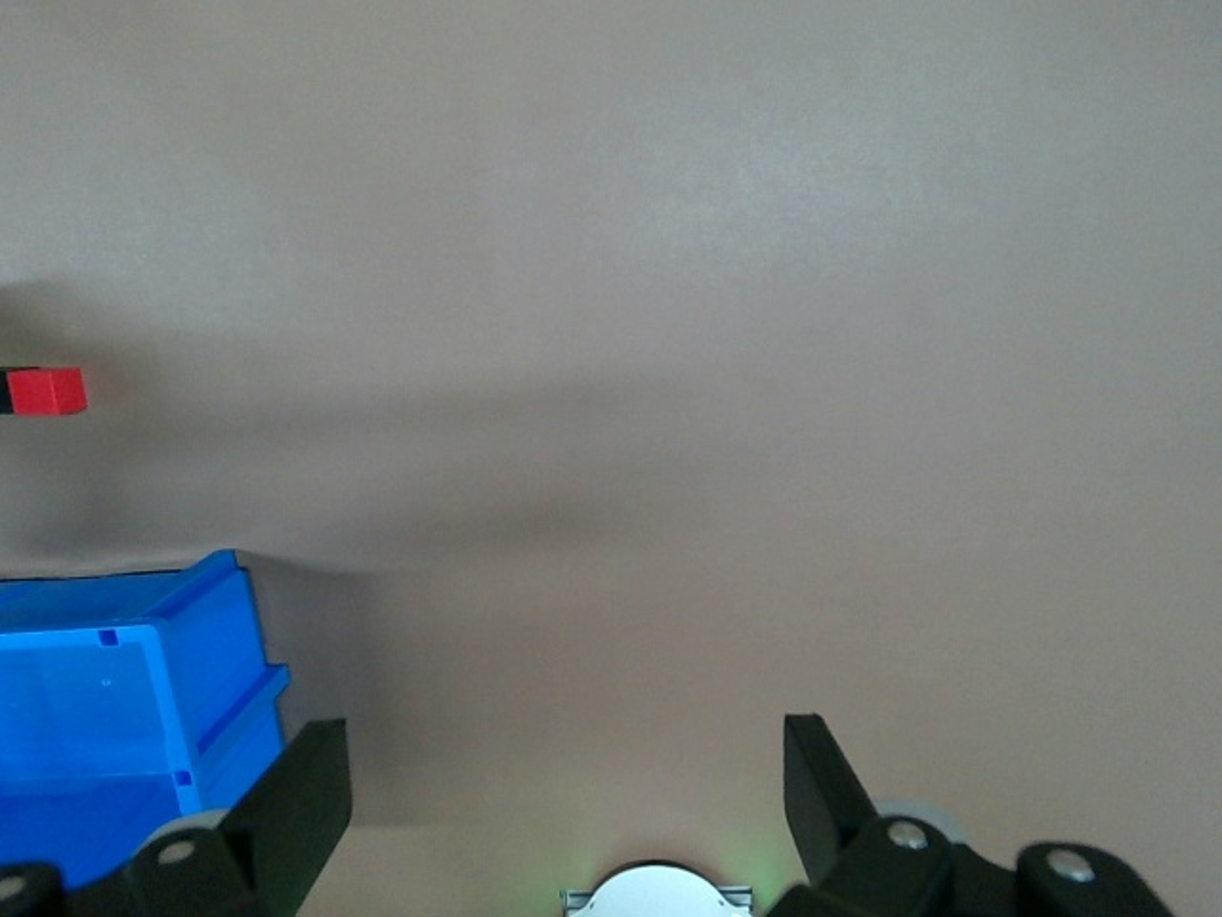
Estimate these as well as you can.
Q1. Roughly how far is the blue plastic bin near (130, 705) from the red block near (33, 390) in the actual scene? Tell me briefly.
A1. I get 302 mm.

